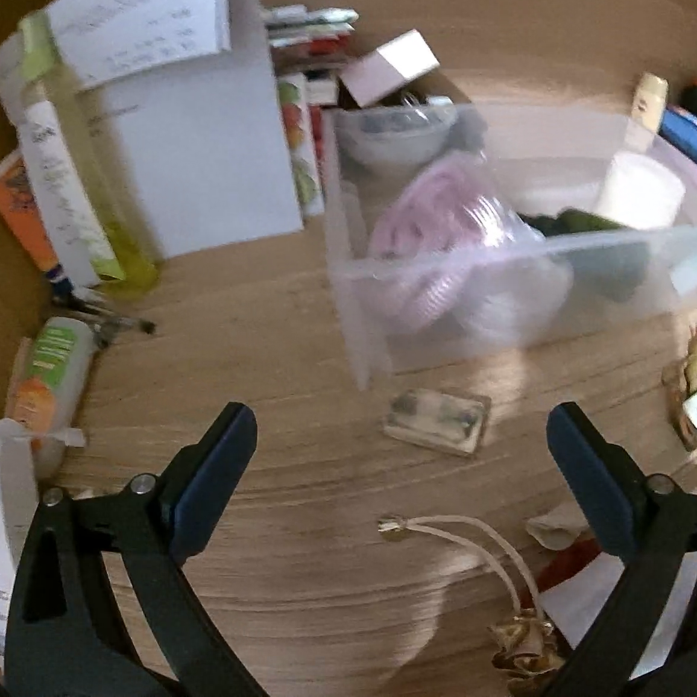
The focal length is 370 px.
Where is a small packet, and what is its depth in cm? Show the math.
Position in the image: (427, 418)
Edge pixels: (391, 407), (484, 429)
Size in the image = sqrt((484 - 391)**2 + (429 - 407)**2) = 96 px
Real size ~ 4.1 cm
Depth = focal length * real size / size in the image = 370 * 4.1 / 96 = 15.8 cm
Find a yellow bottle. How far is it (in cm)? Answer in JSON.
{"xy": [95, 222], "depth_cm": 16.8}
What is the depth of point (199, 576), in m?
0.108
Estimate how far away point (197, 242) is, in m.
0.247
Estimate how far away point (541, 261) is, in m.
0.131
